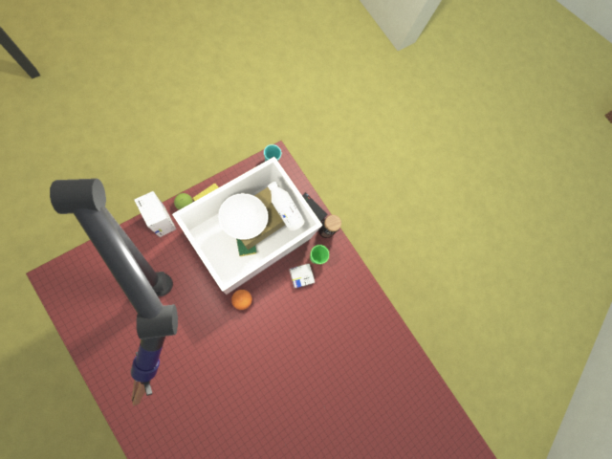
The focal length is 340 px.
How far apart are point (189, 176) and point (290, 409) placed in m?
1.511

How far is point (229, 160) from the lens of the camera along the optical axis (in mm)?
2221

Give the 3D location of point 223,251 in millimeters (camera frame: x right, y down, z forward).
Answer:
(-322, 88, 1322)

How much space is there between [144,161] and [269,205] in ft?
4.191

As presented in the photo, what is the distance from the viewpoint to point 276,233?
1376 mm

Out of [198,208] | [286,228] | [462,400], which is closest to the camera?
[198,208]

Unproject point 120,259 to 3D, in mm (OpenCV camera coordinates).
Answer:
(-370, 60, 679)

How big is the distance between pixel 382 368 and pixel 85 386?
1.555 meters

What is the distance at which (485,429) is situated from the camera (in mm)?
2090

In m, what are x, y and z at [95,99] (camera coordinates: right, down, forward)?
(-1.344, -0.826, 2.162)

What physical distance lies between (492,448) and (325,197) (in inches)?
73.40

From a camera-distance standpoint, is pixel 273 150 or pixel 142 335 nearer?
pixel 142 335

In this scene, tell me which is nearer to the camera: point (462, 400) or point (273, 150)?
point (273, 150)

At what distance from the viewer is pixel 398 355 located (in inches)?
53.02

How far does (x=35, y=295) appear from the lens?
1847mm

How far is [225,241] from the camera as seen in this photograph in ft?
4.375

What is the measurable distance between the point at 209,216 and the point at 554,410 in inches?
97.83

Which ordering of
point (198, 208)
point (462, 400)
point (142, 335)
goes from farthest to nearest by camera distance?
point (462, 400) → point (198, 208) → point (142, 335)

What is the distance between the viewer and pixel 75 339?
1.169 metres

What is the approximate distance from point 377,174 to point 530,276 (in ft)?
4.274

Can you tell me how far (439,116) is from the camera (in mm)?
2595

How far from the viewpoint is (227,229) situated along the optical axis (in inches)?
46.17

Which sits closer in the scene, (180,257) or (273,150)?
(180,257)
